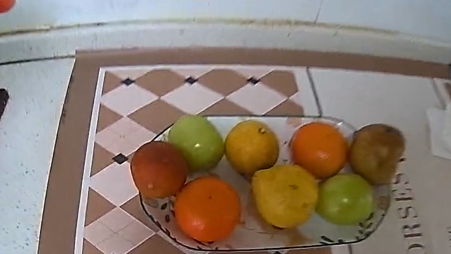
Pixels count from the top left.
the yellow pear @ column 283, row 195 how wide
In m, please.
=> 0.063m.
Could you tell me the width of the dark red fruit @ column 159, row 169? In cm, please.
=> 5.2cm.
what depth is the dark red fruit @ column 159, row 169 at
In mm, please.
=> 342mm.
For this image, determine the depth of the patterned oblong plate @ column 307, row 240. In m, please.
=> 0.356m.
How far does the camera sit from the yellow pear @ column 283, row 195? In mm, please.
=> 337mm.
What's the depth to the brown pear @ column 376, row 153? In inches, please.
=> 13.4in.
